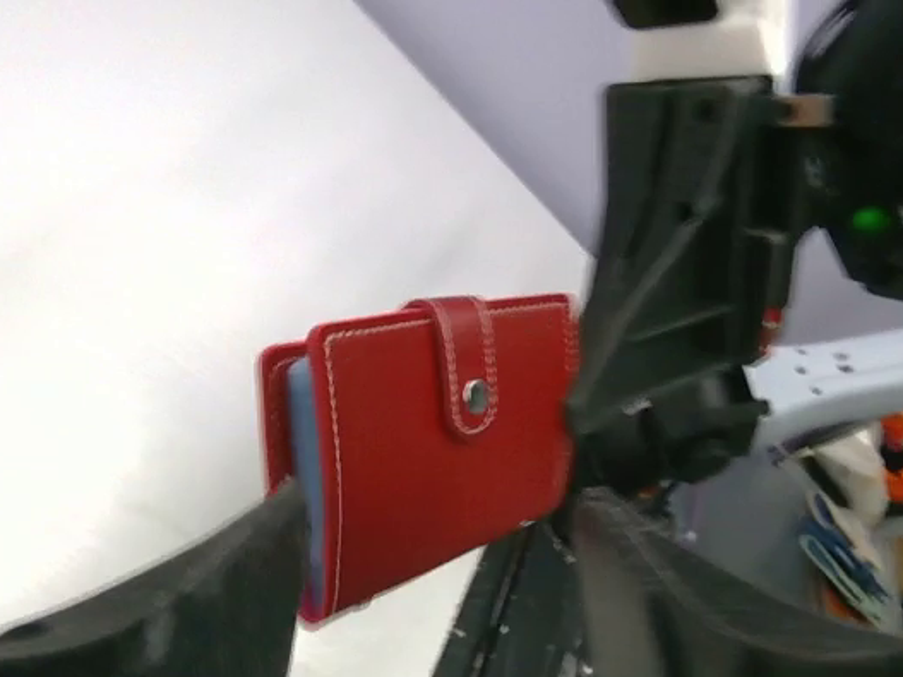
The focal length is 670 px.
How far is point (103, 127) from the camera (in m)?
0.406
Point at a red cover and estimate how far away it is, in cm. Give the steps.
Pixel: (441, 393)
Edges: (398, 312), (461, 552)
Size in pixels = √((461 - 398)² + (552 - 312)²) = 248 px
Real size ≈ 7.4 cm
Distance from the camera = focal length · real size / size in pixels = 670 · 7.4 / 248 = 20.0 cm
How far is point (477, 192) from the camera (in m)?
0.657
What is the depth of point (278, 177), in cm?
48.7
